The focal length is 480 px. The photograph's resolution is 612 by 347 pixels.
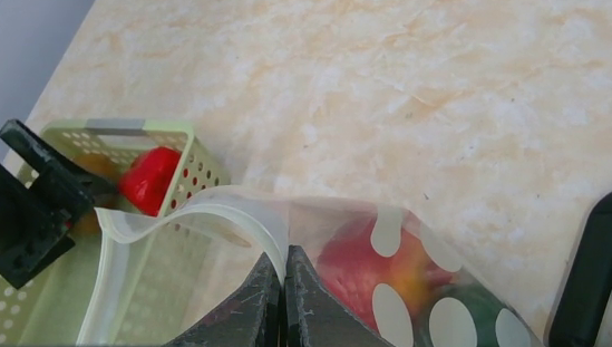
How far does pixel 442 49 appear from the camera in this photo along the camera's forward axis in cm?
46.3

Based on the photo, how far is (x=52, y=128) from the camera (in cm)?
49.7

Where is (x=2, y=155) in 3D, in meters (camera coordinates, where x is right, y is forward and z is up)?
(-0.431, 0.673, 0.025)

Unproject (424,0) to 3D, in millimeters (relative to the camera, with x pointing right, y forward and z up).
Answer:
(121, 501, 177)

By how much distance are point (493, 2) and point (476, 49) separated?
0.187ft

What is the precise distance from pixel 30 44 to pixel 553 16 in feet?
2.338

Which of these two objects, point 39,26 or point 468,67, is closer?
point 468,67

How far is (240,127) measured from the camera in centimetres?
51.4

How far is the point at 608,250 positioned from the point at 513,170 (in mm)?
94

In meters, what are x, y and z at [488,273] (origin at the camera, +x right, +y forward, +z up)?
(0.133, 0.351, -0.073)

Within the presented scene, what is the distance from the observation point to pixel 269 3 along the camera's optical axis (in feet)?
1.942

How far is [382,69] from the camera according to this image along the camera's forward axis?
1.571ft

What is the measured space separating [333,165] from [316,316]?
14.14 inches

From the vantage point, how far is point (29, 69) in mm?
735

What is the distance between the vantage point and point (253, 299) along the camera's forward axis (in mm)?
98

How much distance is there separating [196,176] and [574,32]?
0.350 m

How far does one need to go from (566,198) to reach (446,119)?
0.117 m

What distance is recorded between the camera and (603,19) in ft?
1.360

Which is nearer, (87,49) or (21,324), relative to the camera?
(21,324)

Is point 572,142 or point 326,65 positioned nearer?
point 572,142

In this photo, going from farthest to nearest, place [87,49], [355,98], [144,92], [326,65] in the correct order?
[87,49] > [144,92] > [326,65] > [355,98]

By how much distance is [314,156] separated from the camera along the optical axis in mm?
460

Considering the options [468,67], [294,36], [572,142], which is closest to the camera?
[572,142]
